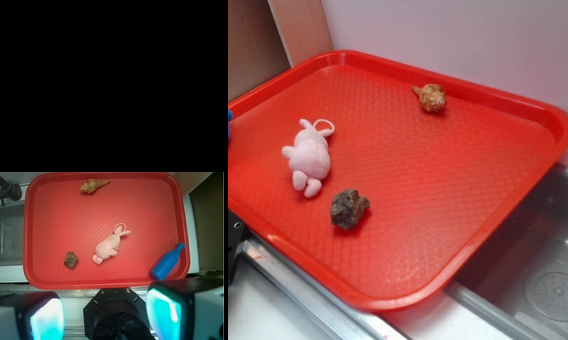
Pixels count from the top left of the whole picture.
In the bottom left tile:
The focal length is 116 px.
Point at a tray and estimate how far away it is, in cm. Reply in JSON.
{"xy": [42, 224], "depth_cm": 28.8}
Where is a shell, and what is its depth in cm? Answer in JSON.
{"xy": [93, 185], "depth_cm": 27.7}
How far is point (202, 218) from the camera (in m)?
0.278
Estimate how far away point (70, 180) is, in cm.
30.0
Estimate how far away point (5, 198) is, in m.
0.294
